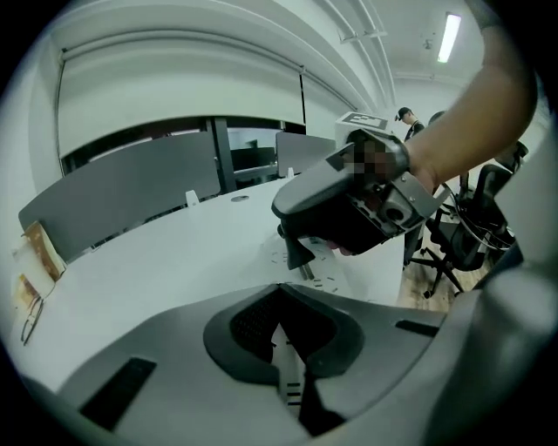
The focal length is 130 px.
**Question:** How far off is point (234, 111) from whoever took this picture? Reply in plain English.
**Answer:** From the lens, point (234, 111) is about 64.6 centimetres away.

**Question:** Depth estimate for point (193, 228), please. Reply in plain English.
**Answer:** The range from the camera to point (193, 228) is 29.4 centimetres.

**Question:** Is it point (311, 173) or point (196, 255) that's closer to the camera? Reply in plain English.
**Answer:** Of point (311, 173) and point (196, 255), the camera is closer to point (311, 173).

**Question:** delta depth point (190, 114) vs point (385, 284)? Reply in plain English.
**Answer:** The extra depth of point (190, 114) over point (385, 284) is 36.0 centimetres.

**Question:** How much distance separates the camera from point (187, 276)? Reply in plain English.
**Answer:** The photo places point (187, 276) at a depth of 16.8 centimetres.

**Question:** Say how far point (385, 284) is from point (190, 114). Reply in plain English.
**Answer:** Point (385, 284) and point (190, 114) sit about 95.9 centimetres from each other.

